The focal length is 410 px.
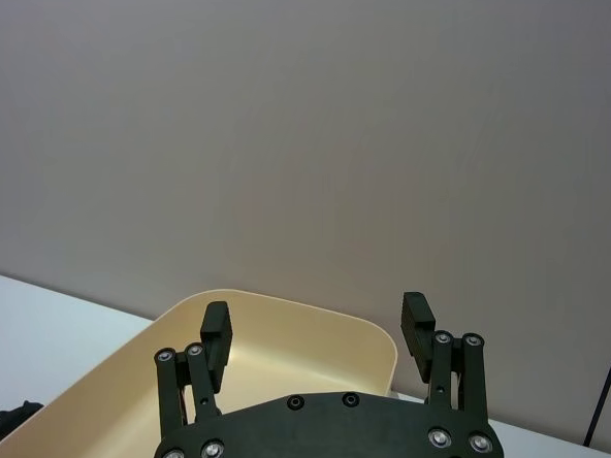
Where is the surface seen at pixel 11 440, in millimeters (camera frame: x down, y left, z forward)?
(155, 215, 298)

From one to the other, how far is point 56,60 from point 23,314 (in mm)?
349

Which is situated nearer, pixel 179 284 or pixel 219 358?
pixel 219 358

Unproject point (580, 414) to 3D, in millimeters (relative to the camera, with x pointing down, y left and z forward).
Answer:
(166, -246, 363)

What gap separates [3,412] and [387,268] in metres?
0.37

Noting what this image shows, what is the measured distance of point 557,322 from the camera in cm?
33.5

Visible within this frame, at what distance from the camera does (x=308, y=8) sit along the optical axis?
0.31 m

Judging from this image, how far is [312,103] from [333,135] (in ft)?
0.11

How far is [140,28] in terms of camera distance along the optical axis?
373mm

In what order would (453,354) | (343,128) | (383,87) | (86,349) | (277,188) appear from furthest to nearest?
1. (86,349)
2. (277,188)
3. (343,128)
4. (383,87)
5. (453,354)

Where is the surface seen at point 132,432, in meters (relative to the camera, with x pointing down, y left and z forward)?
(0.195, 0.165, 0.388)

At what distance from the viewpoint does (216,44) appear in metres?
0.35

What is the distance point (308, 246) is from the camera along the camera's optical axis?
40.4cm

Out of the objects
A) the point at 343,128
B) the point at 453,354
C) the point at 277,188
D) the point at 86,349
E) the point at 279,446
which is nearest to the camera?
the point at 279,446

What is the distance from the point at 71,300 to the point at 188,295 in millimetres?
207

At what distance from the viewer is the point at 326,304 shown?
1.408 feet

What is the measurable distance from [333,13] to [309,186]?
0.14 m

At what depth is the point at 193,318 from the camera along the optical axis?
1.541 feet

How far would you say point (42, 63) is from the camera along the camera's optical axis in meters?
0.44

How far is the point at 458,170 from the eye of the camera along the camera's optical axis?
31.5cm

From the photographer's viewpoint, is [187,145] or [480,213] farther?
[187,145]

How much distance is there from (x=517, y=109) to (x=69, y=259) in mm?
580

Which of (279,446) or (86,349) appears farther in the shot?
(86,349)
